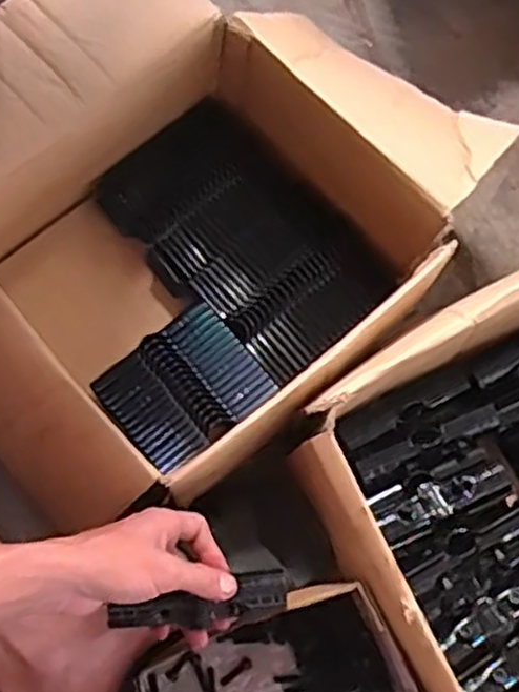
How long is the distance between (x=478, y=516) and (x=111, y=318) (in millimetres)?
376

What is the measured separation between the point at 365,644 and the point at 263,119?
47.6cm

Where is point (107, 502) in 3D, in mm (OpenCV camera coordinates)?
(-122, 125, 611)

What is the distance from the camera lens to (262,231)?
770 millimetres

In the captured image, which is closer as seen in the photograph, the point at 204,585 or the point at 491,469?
the point at 204,585

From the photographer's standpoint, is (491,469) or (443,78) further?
(443,78)

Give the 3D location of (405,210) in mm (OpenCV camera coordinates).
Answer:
(123, -116, 684)

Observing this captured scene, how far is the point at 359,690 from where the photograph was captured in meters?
0.649

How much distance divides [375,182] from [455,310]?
13.0 centimetres

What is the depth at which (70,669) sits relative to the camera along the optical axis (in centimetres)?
56.1

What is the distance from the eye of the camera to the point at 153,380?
69.2 cm

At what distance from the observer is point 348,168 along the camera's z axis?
0.697 metres

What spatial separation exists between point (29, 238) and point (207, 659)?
41.8cm

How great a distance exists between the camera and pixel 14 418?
63.1cm

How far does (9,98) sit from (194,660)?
49.8 cm

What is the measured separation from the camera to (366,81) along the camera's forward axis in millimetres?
725

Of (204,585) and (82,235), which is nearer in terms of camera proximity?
(204,585)

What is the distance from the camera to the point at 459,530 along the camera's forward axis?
0.649 meters

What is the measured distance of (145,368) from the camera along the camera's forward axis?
693 millimetres

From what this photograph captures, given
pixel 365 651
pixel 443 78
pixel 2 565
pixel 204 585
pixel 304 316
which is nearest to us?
pixel 2 565

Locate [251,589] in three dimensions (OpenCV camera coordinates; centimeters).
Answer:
(-0.7, 17.8, 56.7)

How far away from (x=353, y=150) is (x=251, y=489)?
0.998 ft

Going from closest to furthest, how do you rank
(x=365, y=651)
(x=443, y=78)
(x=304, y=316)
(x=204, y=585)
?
(x=204, y=585)
(x=365, y=651)
(x=304, y=316)
(x=443, y=78)
